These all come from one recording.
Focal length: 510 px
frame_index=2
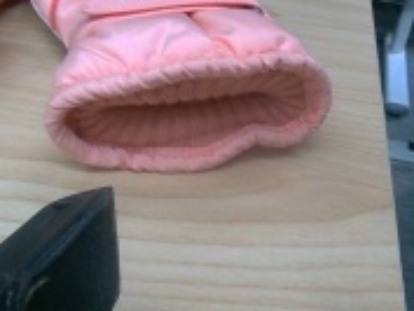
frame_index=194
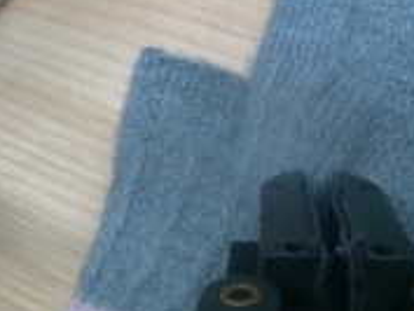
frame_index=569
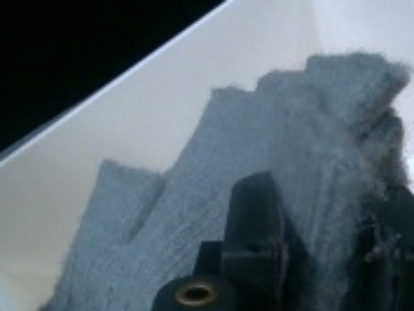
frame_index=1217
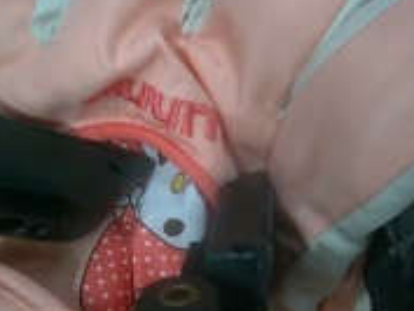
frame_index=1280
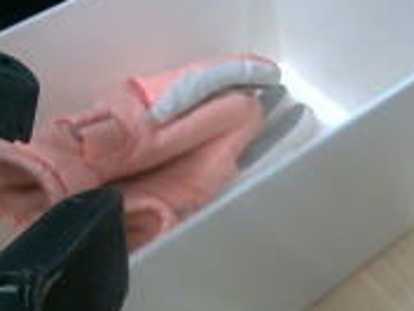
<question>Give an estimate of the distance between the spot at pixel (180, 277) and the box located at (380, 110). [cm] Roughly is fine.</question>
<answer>Approximately 12 centimeters.</answer>
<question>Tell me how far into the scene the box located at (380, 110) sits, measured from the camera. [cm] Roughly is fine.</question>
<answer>Approximately 23 centimeters.</answer>
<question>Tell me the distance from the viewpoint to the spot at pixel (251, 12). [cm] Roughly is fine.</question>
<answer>Approximately 43 centimeters.</answer>
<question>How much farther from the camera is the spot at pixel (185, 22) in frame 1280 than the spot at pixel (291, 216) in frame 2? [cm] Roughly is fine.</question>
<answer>22 centimeters.</answer>
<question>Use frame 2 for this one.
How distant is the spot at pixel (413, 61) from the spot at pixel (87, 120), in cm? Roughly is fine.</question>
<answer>Approximately 169 centimeters.</answer>
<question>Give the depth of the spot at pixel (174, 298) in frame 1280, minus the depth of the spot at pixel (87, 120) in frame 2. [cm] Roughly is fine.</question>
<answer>5 centimeters.</answer>
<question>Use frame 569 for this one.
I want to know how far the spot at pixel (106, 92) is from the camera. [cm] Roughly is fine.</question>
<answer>Approximately 31 centimeters.</answer>
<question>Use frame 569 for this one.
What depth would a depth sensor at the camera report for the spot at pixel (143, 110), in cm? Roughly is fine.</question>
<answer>Approximately 33 centimeters.</answer>
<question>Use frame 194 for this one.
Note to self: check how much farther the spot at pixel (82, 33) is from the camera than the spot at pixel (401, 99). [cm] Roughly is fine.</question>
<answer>Approximately 10 centimeters.</answer>
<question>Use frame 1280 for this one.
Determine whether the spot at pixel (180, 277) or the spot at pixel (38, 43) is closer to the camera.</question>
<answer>The spot at pixel (180, 277).</answer>
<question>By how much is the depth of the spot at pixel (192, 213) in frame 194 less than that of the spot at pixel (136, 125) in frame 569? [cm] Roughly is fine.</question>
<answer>22 centimeters.</answer>
